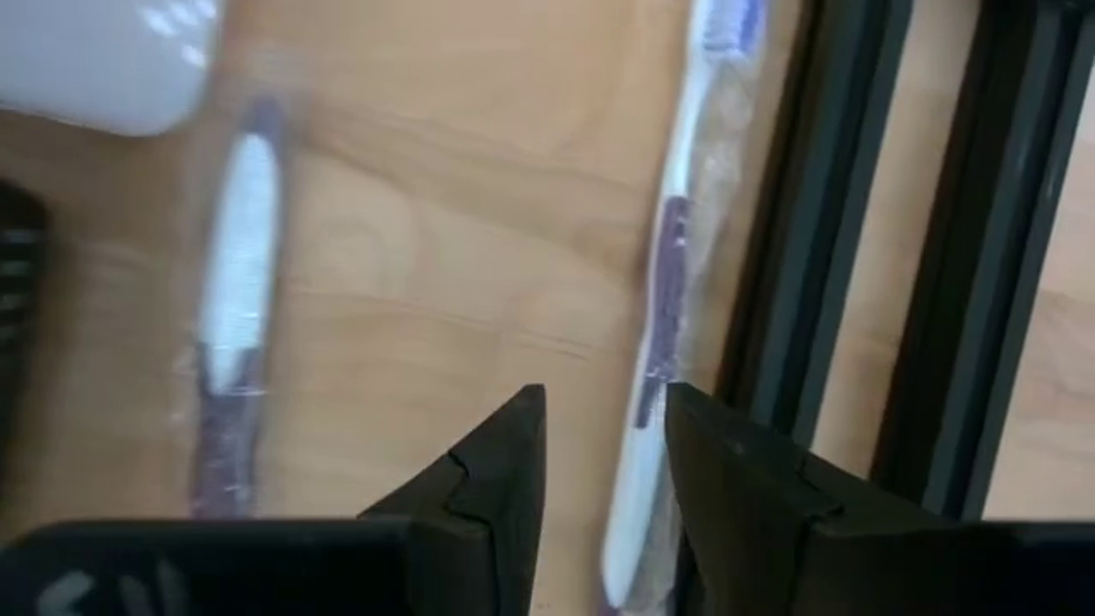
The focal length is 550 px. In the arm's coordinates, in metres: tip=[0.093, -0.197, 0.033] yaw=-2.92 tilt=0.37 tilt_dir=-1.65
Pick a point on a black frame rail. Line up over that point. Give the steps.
Black frame rail: pixel (1032, 53)
Going straight down, the gripper lands at: (573, 378)
Gap right in the image ≈ 0.118 m
Gap up in the image ≈ 0.085 m
Image right, in the arm's axes = (cos(yaw), sin(yaw)) = (cos(-2.92), sin(-2.92)) = (-0.976, -0.220)
Image up, in the arm's axes = (-sin(yaw), cos(yaw)) = (0.220, -0.976)
Move = gap right * image right + gap up * image up = 0.118 * (-0.976, -0.220) + 0.085 * (0.220, -0.976) = (-0.096, -0.109) m
Target = tip + move = (0.093, -0.197) + (-0.096, -0.109) = (-0.003, -0.306) m
Length of the move = sqrt((-0.096)^2 + (-0.109)^2) = 0.145 m
Lined up already (within 0.02 m)? 0.145 >= 0.02, so no
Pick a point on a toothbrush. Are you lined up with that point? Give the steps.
Toothbrush: pixel (712, 48)
Going straight down, the gripper lands at: (573, 378)
Gap right in the image ≈ 0.037 m
Gap up in the image ≈ 0.088 m
Image right, in the arm's axes = (cos(yaw), sin(yaw)) = (cos(-2.92), sin(-2.92)) = (-0.976, -0.220)
Image up, in the arm's axes = (-sin(yaw), cos(yaw)) = (0.220, -0.976)
Move = gap right * image right + gap up * image up = 0.037 * (-0.976, -0.220) + 0.088 * (0.220, -0.976) = (-0.017, -0.094) m
Target = tip + move = (0.093, -0.197) + (-0.017, -0.094) = (0.076, -0.291) m
Length of the move = sqrt((-0.017)^2 + (-0.094)^2) = 0.096 m
Lined up (within 0.02 m)? 0.096 >= 0.02, so no
